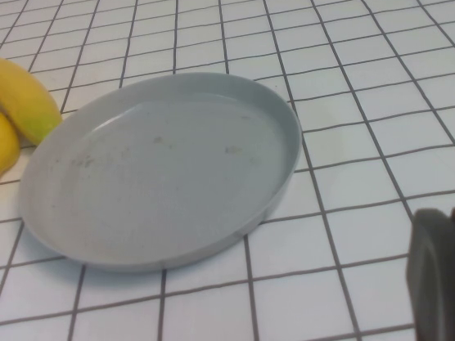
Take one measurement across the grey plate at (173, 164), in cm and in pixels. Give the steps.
Actual size ≈ 18.5 cm
Edge pixels: (28, 227), (296, 119)
Size in the image = √((296 − 28)² + (227 − 119)²) = 289 px
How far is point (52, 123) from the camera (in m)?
0.385
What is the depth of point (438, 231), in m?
0.105
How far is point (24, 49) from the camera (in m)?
0.528
